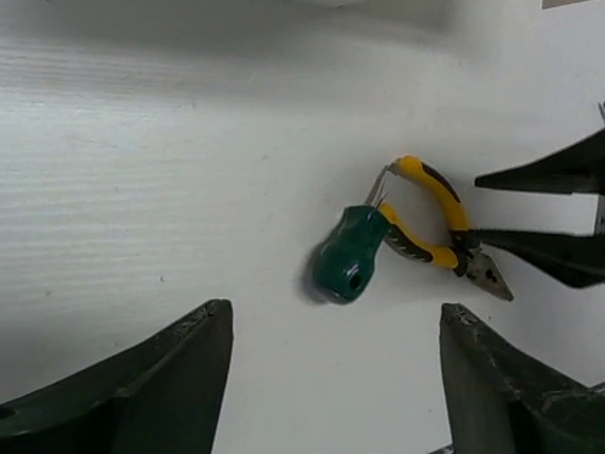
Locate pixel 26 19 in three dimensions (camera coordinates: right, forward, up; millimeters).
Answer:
(-117, 253, 88)

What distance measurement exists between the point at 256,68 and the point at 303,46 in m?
0.033

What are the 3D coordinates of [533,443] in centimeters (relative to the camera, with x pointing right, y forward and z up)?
(2.9, 6.7, -2.7)

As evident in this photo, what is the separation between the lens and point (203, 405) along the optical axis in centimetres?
12.3

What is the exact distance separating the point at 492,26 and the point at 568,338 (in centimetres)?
29.3

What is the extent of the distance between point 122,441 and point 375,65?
0.304m

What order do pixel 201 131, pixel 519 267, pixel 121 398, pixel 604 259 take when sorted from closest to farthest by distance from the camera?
pixel 121 398, pixel 604 259, pixel 201 131, pixel 519 267

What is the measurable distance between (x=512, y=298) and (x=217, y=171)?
0.883 feet

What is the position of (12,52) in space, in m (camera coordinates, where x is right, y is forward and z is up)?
(-0.122, 0.252, 0.074)

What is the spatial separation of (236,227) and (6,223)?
0.109 metres

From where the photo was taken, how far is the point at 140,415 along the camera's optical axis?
0.089m

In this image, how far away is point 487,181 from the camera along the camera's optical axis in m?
0.353

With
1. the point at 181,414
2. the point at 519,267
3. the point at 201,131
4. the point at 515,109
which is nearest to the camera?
the point at 181,414

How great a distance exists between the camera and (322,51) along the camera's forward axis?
32.8 centimetres

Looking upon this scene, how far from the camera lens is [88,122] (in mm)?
271

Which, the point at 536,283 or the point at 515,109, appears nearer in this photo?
the point at 515,109

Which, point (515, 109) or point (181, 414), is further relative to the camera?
point (515, 109)

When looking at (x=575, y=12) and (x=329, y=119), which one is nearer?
(x=329, y=119)

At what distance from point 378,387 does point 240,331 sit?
0.389ft

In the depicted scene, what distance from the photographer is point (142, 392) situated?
9.0cm

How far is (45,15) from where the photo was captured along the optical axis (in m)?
0.257

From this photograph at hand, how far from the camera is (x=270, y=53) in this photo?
312 mm

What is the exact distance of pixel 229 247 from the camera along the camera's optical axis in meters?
0.314
